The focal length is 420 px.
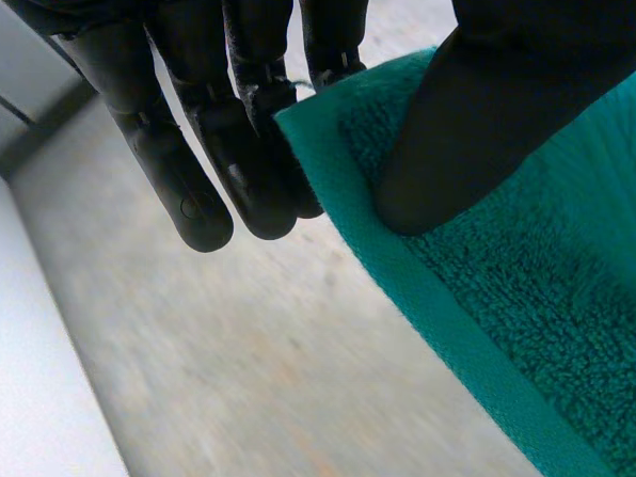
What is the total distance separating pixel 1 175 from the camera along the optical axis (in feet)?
3.890

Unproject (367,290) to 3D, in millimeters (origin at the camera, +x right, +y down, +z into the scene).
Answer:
(70, 74, 595)

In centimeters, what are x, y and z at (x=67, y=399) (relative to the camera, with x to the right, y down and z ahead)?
(-37.5, 24.2, 61.9)

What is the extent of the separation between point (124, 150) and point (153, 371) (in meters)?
0.613

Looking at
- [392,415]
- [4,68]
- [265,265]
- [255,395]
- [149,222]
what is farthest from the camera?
[4,68]

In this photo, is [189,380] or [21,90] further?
[21,90]

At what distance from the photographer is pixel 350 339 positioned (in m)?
0.567

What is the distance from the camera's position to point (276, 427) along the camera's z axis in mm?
547

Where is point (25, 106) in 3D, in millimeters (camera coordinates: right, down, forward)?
(-807, -365, 1148)

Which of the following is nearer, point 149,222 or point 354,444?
point 354,444

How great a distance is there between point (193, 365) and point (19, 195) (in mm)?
850

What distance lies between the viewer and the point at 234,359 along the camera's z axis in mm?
627

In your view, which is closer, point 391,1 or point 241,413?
point 241,413

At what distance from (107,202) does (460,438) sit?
2.879 feet

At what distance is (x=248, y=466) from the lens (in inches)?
21.11

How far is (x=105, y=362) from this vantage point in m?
0.721

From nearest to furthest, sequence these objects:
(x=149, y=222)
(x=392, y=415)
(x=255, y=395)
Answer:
(x=392, y=415), (x=255, y=395), (x=149, y=222)

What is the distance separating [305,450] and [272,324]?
18.3 centimetres

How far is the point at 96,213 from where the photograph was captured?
0.962 metres

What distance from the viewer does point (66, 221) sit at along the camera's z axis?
99.2 centimetres

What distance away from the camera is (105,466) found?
1.846 ft

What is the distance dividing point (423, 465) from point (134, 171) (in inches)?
34.07

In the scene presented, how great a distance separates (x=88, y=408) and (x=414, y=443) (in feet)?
1.624
